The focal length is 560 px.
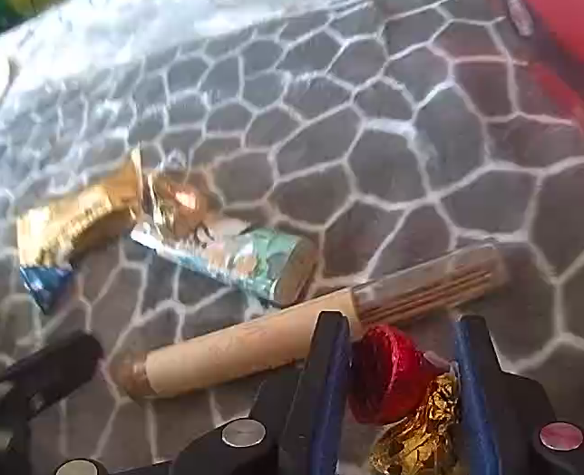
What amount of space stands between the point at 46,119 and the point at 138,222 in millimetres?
183

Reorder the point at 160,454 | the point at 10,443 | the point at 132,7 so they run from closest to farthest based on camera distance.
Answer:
the point at 10,443 < the point at 160,454 < the point at 132,7

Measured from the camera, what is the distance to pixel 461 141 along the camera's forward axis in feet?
0.62

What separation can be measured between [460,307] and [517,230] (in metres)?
0.03

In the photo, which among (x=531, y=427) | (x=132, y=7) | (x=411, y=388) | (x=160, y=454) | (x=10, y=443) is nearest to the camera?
(x=531, y=427)

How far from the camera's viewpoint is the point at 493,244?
0.16 meters

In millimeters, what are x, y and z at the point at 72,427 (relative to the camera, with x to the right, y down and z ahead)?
(-84, 71, 189)

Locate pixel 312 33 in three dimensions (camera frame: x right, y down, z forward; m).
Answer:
(0.008, -0.104, 0.272)

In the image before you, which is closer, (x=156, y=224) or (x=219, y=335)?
(x=219, y=335)

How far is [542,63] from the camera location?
0.17 meters

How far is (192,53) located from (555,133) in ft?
0.71

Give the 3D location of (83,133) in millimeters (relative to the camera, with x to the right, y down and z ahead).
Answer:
(-126, -58, 313)

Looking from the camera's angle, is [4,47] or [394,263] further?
[4,47]

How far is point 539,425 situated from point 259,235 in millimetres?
125

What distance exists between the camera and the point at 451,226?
170 mm

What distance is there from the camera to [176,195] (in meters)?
0.20

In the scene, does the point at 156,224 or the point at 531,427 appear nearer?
the point at 531,427

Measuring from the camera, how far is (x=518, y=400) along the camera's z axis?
85mm

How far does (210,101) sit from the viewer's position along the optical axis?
27.2 centimetres

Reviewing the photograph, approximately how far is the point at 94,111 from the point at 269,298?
0.688ft

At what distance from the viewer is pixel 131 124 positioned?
11.61 inches

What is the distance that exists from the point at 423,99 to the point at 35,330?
0.19 metres

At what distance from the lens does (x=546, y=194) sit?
160 millimetres
